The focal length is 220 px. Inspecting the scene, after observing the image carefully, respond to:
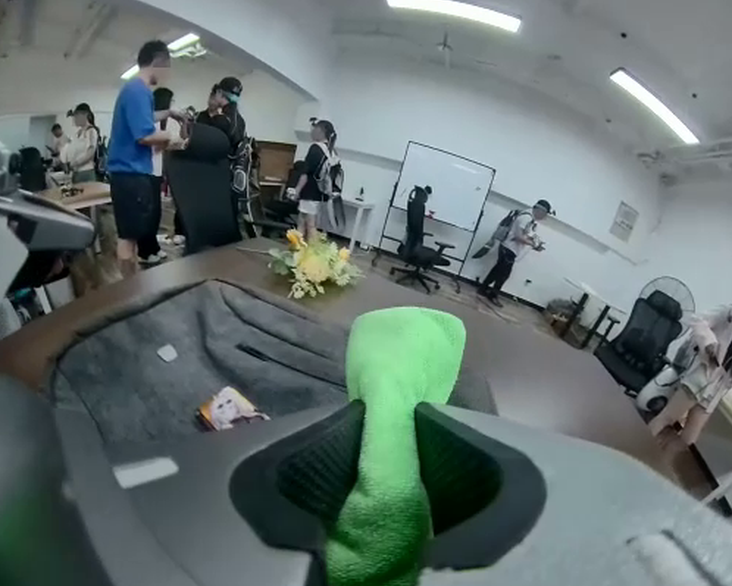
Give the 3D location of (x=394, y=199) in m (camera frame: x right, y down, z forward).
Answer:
(0.365, -1.260, 2.813)

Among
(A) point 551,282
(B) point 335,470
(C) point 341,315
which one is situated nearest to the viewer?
(B) point 335,470

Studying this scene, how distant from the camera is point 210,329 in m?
0.240

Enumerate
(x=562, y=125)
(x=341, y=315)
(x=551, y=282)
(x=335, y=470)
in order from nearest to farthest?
(x=335, y=470) < (x=341, y=315) < (x=562, y=125) < (x=551, y=282)

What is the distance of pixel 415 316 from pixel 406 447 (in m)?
0.066

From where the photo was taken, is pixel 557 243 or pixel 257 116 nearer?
pixel 557 243

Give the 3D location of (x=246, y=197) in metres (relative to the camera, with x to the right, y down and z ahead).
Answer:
(-0.777, -0.605, 1.296)

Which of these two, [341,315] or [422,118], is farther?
[422,118]

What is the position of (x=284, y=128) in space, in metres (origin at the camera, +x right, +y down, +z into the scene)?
(-1.401, -2.683, 3.107)

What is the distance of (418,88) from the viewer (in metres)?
2.373

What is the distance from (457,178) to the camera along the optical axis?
8.240 feet

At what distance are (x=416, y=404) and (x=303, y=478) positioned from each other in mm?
56

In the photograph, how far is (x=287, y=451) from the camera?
65 mm

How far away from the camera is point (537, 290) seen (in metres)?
2.901

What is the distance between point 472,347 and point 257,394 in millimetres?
394

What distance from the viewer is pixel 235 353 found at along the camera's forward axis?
8.94 inches

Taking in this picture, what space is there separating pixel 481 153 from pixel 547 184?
3.410 ft

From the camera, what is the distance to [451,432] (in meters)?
0.068

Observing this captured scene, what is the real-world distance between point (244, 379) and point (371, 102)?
3738 mm

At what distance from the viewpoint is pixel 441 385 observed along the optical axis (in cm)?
10.5

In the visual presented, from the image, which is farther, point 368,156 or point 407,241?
point 368,156

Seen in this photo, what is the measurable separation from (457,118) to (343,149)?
5.669ft

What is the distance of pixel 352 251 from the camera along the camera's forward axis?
3209mm
